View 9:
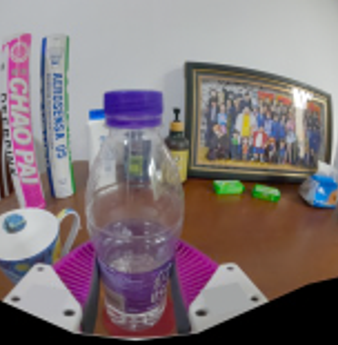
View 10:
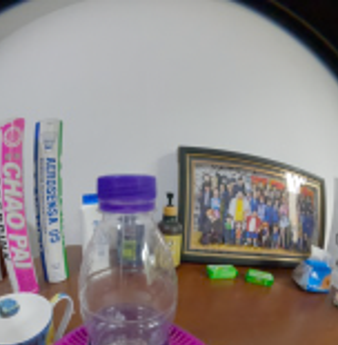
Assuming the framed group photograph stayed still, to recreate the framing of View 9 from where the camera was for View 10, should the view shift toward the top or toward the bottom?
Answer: toward the bottom
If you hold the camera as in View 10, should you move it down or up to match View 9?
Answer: down
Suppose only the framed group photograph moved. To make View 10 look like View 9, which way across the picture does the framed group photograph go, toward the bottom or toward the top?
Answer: toward the top
